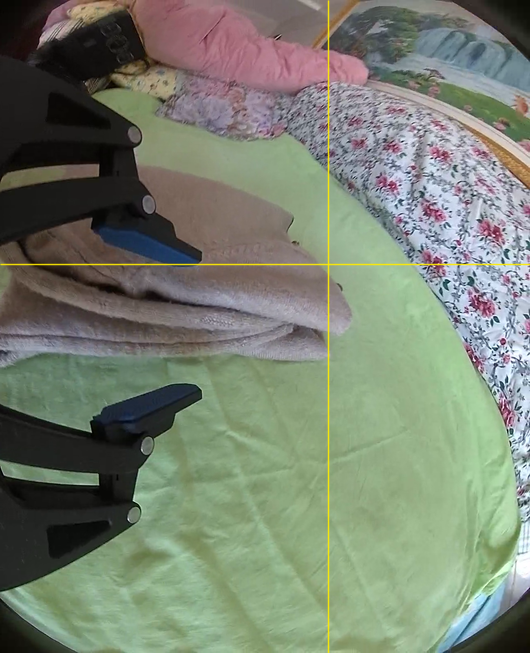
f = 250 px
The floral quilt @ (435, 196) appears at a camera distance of 12 inches.
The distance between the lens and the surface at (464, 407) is 10 inches.
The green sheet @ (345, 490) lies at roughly 6 inches from the camera.
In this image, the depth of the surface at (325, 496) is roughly 5 inches.
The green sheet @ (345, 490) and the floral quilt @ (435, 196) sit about 18 inches from each other.
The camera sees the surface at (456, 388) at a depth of 10 inches.
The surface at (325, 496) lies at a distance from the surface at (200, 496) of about 3 inches.
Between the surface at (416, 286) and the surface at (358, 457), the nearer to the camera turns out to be the surface at (358, 457).
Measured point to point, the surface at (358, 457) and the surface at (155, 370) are 6 inches apart.
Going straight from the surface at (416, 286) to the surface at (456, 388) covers 7 inches.
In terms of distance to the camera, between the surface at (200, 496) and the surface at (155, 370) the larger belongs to the surface at (155, 370).
